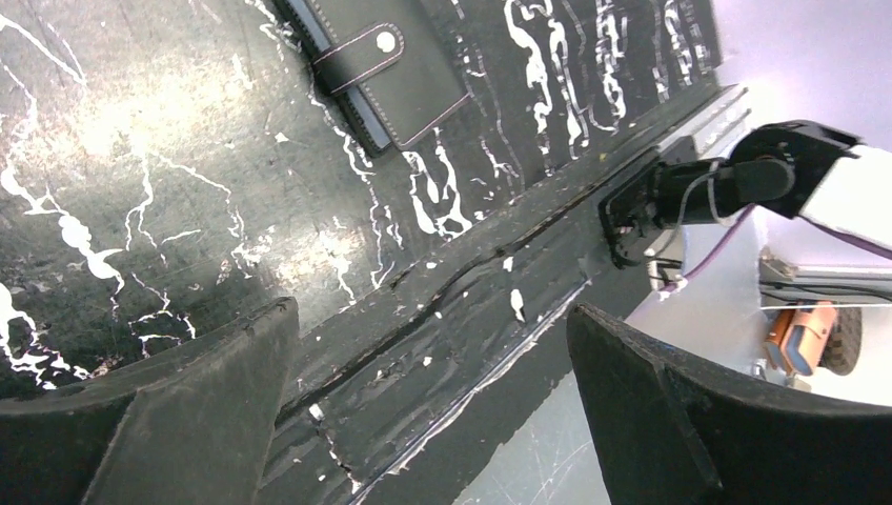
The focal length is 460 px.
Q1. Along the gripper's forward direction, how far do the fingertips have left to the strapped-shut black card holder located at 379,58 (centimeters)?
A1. 14.7 cm

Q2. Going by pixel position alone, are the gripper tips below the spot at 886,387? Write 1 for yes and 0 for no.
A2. 0

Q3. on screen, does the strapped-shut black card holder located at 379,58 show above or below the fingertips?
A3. above

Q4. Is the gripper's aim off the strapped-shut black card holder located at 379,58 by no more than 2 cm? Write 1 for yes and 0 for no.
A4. 0

